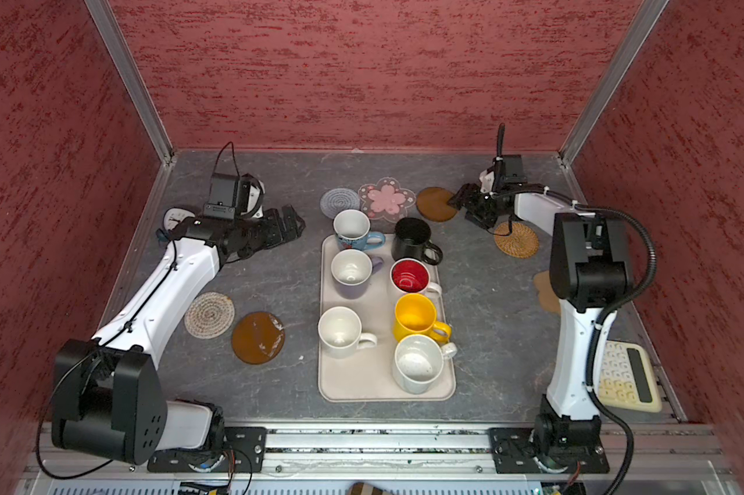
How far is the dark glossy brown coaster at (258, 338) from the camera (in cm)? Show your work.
Edge pixels: (231, 338), (286, 338)
Actual size ≈ 11.8 cm
Apparent size = 286 - 231 = 55 px
Focal length ≈ 420 px
Distance = focal length × actual size / apparent size = 420 × 11.8 / 55 = 90.1 cm
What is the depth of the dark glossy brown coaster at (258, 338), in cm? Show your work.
Edge pixels: (258, 311), (258, 364)
Actual size ≈ 10.9 cm
Apparent size = 364 - 311 = 53 px
Distance = focal length × actual size / apparent size = 420 × 10.9 / 53 = 86.4 cm
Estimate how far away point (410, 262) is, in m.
0.91
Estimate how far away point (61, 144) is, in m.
0.83
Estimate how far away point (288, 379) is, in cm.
84.2
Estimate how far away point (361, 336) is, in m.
0.80
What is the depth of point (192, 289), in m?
0.54
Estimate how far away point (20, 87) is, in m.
0.72
